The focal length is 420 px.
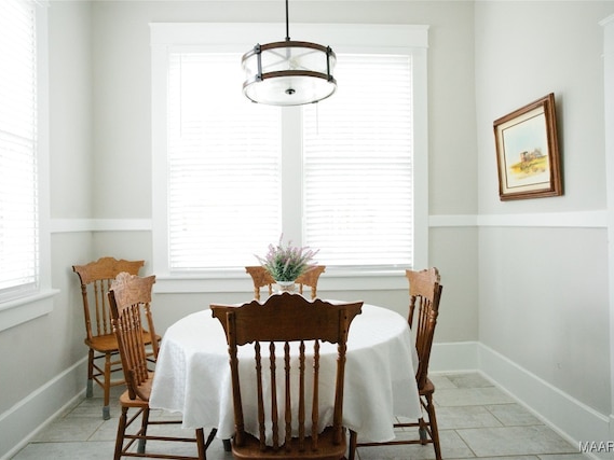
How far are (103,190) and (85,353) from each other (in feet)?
4.45

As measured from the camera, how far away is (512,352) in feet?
10.8

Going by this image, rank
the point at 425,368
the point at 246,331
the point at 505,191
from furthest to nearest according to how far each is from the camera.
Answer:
1. the point at 505,191
2. the point at 425,368
3. the point at 246,331

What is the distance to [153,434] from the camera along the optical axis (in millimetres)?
2698

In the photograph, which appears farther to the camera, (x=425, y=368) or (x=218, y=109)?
(x=218, y=109)

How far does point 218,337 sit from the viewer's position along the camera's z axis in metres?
2.00

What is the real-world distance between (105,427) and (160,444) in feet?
1.54

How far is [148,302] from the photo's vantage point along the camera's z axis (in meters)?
2.36

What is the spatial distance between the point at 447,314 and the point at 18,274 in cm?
328

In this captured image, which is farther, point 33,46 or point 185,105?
point 185,105

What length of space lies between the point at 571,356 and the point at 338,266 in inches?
70.8

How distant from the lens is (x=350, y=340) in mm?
1905

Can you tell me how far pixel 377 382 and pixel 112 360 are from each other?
2.75 meters

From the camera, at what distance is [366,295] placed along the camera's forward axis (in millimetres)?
3706

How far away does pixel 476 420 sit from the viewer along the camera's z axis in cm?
284

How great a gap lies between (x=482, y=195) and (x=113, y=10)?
3540mm

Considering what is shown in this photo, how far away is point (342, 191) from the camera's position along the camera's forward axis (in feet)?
12.2

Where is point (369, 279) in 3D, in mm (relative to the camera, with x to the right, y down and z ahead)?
(544, 432, 3692)

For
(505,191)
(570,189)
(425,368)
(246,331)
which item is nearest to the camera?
(246,331)

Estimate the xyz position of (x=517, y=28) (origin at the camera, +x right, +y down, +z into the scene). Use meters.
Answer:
(1.57, -1.51, 3.18)

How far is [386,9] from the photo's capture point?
12.2 feet

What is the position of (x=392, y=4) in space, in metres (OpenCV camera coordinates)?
(0.75, -1.97, 3.72)

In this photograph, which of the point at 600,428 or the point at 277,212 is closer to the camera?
the point at 600,428
